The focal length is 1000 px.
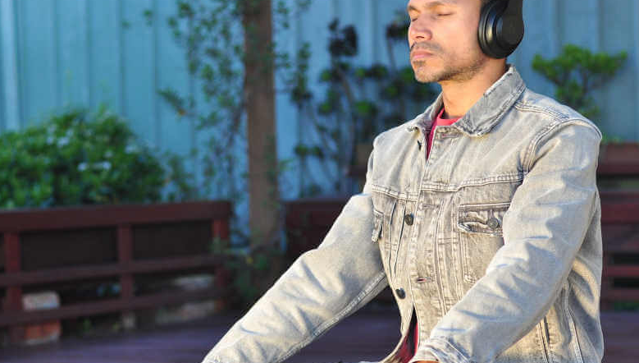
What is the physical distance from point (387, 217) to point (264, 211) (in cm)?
388

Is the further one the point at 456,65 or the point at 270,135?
the point at 270,135

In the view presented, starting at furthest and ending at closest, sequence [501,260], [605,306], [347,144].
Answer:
[347,144], [605,306], [501,260]

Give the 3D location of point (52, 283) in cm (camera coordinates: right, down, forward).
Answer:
(-144, 55, 539)

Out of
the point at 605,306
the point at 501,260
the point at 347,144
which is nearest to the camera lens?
the point at 501,260

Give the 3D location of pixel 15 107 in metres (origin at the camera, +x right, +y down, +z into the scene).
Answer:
(-2.33, -0.56, 7.68)

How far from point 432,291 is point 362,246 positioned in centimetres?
21

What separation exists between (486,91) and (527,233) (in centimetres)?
35

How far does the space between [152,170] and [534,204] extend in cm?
470

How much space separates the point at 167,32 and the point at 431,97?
78.8 inches

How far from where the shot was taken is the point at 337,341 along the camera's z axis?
15.8ft

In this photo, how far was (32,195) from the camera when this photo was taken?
5.74 metres

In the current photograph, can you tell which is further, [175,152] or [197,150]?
[175,152]

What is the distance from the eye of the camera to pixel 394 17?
6.60 m

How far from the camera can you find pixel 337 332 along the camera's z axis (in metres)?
5.12

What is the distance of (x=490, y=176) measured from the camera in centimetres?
191

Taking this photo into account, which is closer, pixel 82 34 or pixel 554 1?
pixel 554 1

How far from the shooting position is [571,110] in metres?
1.93

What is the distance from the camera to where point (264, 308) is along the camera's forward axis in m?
2.03

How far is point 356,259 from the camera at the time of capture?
6.91 ft

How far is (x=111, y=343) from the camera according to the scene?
5.03 m

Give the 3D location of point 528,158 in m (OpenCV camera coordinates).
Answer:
(0.39, -0.04, 1.88)

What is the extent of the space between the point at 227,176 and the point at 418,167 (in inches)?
181
